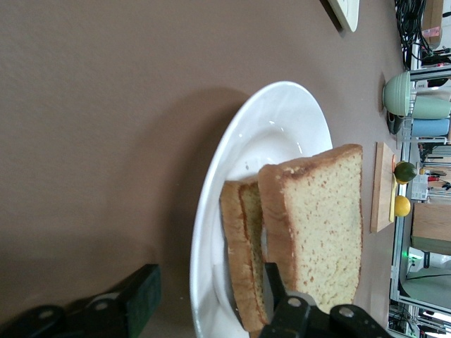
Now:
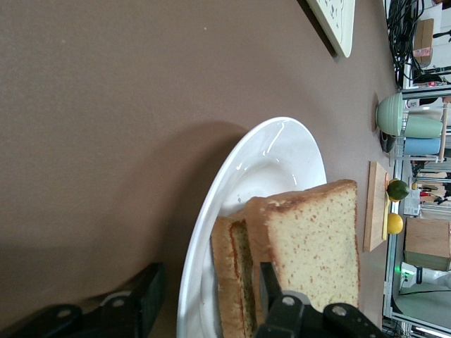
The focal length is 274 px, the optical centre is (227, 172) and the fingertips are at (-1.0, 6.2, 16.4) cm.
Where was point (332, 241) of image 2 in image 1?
[340, 206]
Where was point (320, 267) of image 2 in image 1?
[329, 231]
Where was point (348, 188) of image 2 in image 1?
[355, 152]
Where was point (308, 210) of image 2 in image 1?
[319, 176]
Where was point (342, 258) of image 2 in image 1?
[348, 222]
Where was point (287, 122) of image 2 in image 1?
[290, 87]
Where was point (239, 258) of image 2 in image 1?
[248, 220]
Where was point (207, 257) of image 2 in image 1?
[216, 223]
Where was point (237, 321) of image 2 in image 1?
[248, 281]
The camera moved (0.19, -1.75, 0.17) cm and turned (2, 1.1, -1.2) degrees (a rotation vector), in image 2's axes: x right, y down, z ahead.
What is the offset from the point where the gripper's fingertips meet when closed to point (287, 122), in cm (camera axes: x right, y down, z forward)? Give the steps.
Same point in image 1: (290, 87)
Lens distortion: small
Corrected for the turn = (290, 87) rotated by (-2, -1.1, 1.2) degrees = (286, 99)
Disparity in y = 99 - 122 = -23 px
Pixels from centre = 99 - 172 = -73 px
Depth = (focal length * move down - pixels from centre * move ahead) / disparity = (274 * (-1.75) - (-73) * 0.17) / (-23) = (-479.5 - (-12.41)) / (-23) = -467.09 / (-23) = 20.3 cm
Right of the camera = (x - centre x) * depth / focal length = (287 - 227) * 20.3 / 274 = 4.4 cm
Down from the camera = (y - centre y) * depth / focal length = (122 - 172) * 20.3 / 274 = -3.7 cm
Offset = (right, down, depth) - fingertips = (4.4, -3.7, 20.3) - (-1.0, 6.2, 16.4) = (5.4, -9.9, 3.9) cm
Is that point where the fingertips would close? no
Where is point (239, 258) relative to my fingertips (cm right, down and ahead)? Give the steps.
Same point in image 1: (248, 220)
Lens distortion: small
Corrected for the turn = (248, 220) rotated by (-2, -1.1, 1.2) degrees = (242, 230)
Disparity in y = 230 - 258 = -28 px
Pixels from centre = 230 - 172 = 58 px
Depth = (focal length * move down - pixels from centre * move ahead) / disparity = (274 * (-1.75) - 58 * 0.17) / (-28) = (-479.5 - 9.86) / (-28) = -489.36 / (-28) = 17.5 cm
Right of the camera = (x - centre x) * depth / focal length = (239 - 227) * 17.5 / 274 = 0.8 cm
Down from the camera = (y - centre y) * depth / focal length = (258 - 172) * 17.5 / 274 = 5.5 cm
Offset = (right, down, depth) - fingertips = (0.8, 5.5, 17.5) - (-1.0, 6.2, 16.4) = (1.8, -0.7, 1.1) cm
Is that point where the fingertips would close? maybe
